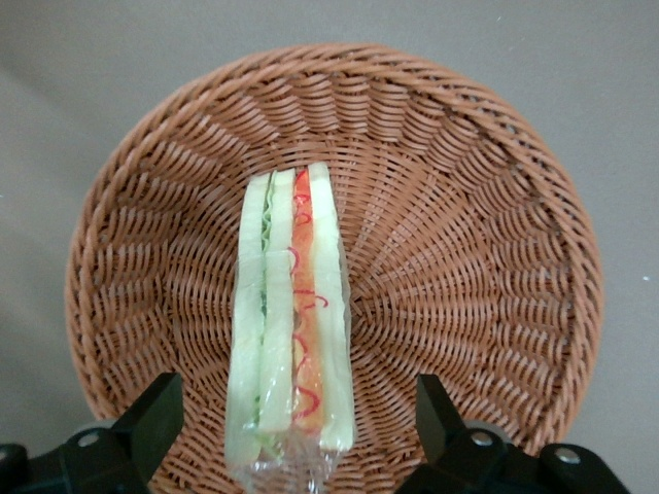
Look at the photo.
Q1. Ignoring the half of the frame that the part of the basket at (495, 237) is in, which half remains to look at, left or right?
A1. left

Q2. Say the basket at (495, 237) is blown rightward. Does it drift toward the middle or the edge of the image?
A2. the edge

